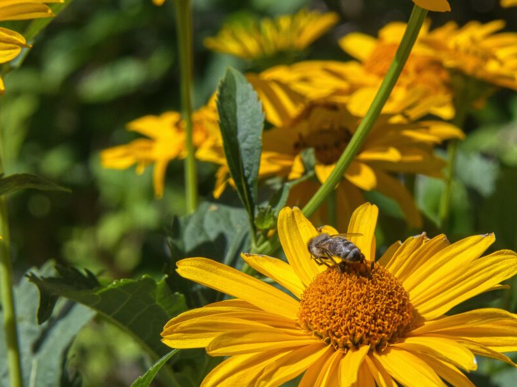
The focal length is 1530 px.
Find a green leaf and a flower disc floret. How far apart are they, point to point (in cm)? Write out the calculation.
Green leaf: pixel (37, 375), depth: about 36.6 cm
Flower disc floret: pixel (356, 307), depth: about 29.0 cm
Offset across the image: about 7.8 cm
Depth offset = 36.6 - 29.0 = 7.6 cm
Straight-line distance = sqrt(offset across the image^2 + depth offset^2) = sqrt(7.8^2 + 7.6^2) = 10.9 cm
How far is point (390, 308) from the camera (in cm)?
29.3
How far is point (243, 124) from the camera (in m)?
0.33
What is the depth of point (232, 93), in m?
0.33
